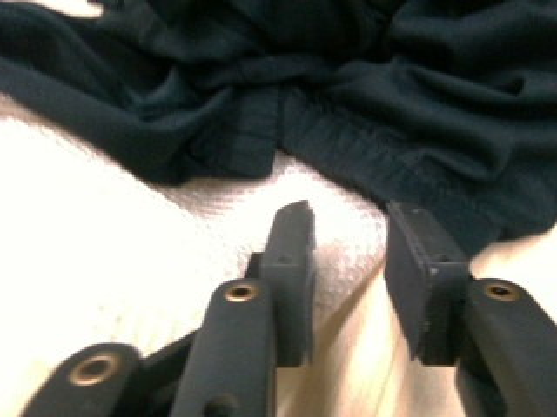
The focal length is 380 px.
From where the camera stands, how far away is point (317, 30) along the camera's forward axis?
0.409 ft

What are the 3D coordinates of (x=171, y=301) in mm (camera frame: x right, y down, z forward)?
(-24, 21, 88)

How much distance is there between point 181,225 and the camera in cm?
9.9

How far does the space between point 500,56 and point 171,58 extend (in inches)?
4.14

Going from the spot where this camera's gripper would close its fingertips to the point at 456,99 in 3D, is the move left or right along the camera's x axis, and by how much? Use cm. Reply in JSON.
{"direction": "right", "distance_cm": 3.6}

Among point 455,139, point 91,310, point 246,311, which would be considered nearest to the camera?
point 246,311

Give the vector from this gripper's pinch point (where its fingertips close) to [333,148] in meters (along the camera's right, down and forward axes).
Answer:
(-0.003, -0.026, 0.004)

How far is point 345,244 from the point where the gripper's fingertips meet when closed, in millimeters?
13

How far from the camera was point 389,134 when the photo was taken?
120 mm

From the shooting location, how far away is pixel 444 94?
11.6 cm

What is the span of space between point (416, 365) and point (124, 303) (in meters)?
0.08

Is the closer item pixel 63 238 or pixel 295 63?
pixel 63 238

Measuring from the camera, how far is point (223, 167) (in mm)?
114

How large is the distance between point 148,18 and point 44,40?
3.1 centimetres

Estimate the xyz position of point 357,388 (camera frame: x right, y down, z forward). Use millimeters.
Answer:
(22, 50, 103)

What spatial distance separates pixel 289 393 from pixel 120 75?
0.11m

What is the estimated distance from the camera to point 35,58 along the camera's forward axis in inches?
4.78

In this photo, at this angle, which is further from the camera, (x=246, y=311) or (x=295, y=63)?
(x=295, y=63)

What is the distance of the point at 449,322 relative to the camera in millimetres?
66

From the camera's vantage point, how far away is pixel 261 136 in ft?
0.39

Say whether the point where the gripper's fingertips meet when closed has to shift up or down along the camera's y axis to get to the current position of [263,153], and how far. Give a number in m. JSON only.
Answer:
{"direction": "up", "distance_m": 0.024}

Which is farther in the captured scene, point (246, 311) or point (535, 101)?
point (535, 101)

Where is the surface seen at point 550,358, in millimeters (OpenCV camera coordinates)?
(37, 21, 48)

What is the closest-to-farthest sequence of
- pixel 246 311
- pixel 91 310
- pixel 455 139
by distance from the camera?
pixel 246 311
pixel 91 310
pixel 455 139

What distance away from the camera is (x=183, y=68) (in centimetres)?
12.8

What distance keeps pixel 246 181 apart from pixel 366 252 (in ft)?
0.14
